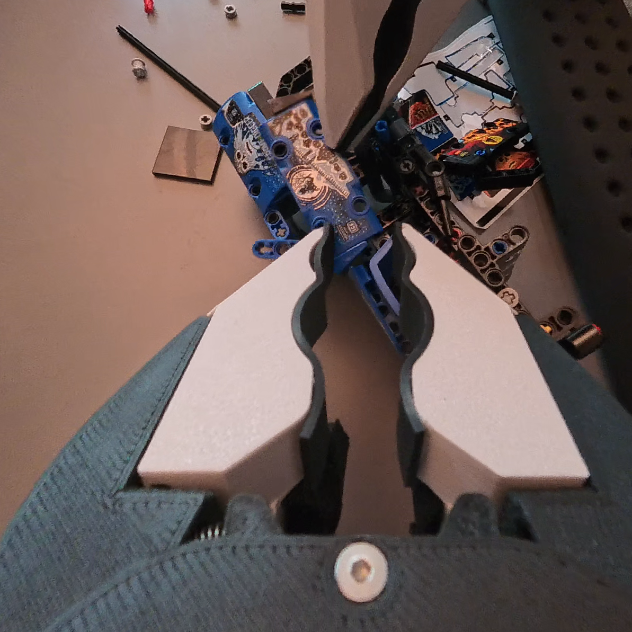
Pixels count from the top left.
Give the 3D distance separating the brown square tile at pixel (186, 158) and point (169, 322). Round it. Tell me briefly.
Best guess: 9 centimeters.
What's the depth of the blue stickered panel at pixel (296, 163) in this frame? Round it. Tell me briefly.
16 centimeters or so.
From the camera, how far is the black axle at pixel (165, 67)? Round it. Tell me briefly.
Maybe 26 centimeters.
What depth would a depth sensor at the camera report for the brown square tile at pixel (186, 158)? Round it. Tell me briefly.
Estimated at 24 centimeters.
Which has the lower depth value, point (169, 322) or point (360, 125)? Tell me briefly.
Closer: point (360, 125)
I want the depth gap: how far behind point (286, 527) is point (478, 82)? Round it. Answer in a sentence.
It's 6 centimeters farther away.
